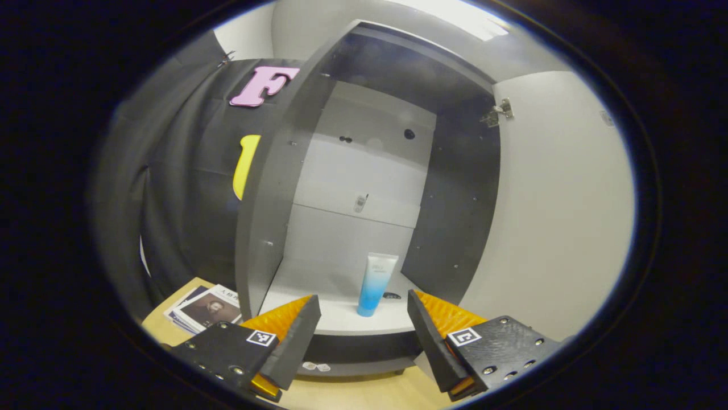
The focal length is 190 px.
nearest pick (the surface at [224, 173], the surface at [495, 310]):
the surface at [495, 310]
measured depth of the surface at [216, 263]:
0.582 meters
relative depth the surface at [374, 287] wrt the surface at [270, 210]:
0.047 meters
closer to viewer the surface at [251, 140] vs the surface at [439, 274]:
the surface at [439, 274]
